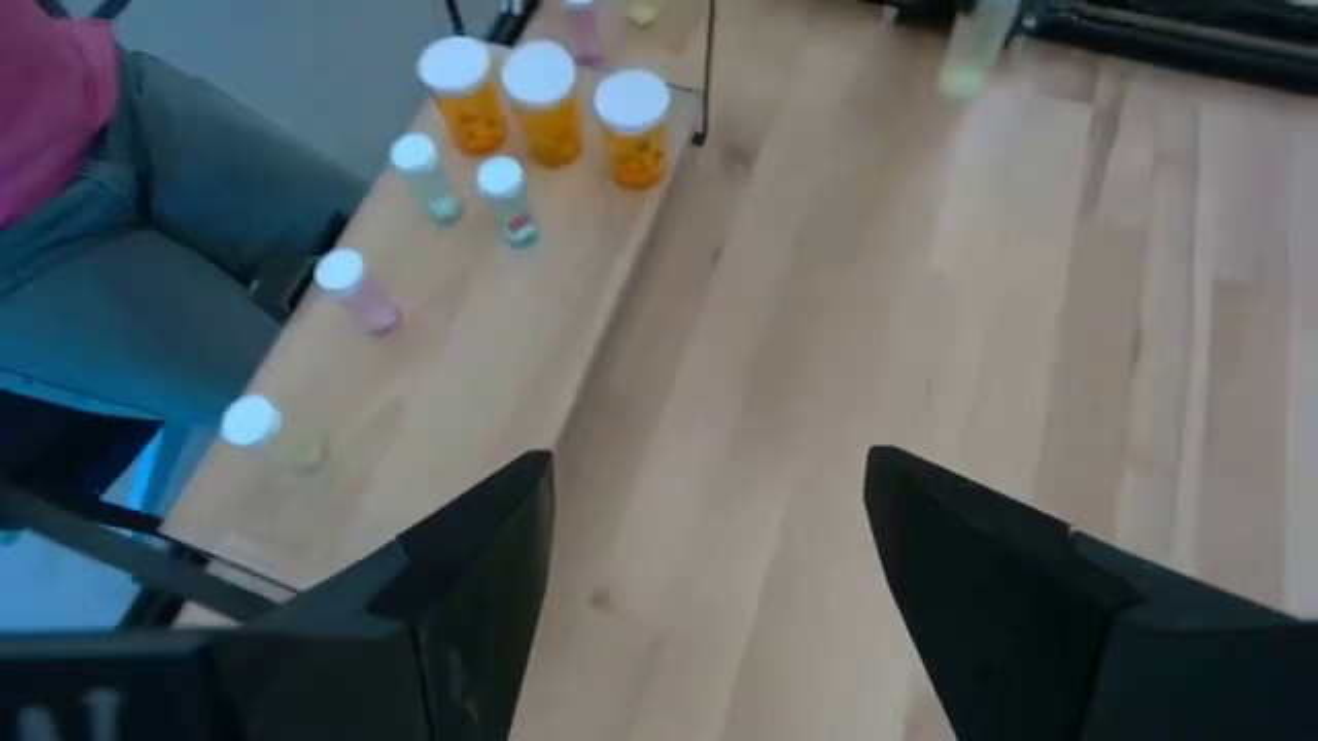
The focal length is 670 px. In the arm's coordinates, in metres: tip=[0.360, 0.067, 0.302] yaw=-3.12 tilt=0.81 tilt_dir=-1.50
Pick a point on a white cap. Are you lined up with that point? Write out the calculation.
White cap: at (633, 93)
Going straight down, the gripper lands at: (705, 626)
Gap right in the image ~ -0.037 m
Gap up in the image ~ 0.293 m
Image right, in the arm's axes = (cos(yaw), sin(yaw)) = (cos(-3.12), sin(-3.12)) = (-1.000, -0.022)
Image up, in the arm's axes = (-sin(yaw), cos(yaw)) = (0.022, -1.000)
Move = gap right * image right + gap up * image up = -0.037 * (-1.000, -0.022) + 0.293 * (0.022, -1.000) = (0.043, -0.292) m
New position = tip + move = (0.360, 0.067) + (0.043, -0.292) = (0.403, -0.225) m
Length of the move = sqrt(0.043**2 + (-0.292)**2) = 0.295 m
Lined up (within 0.02 m)? 0.295 >= 0.02, so no
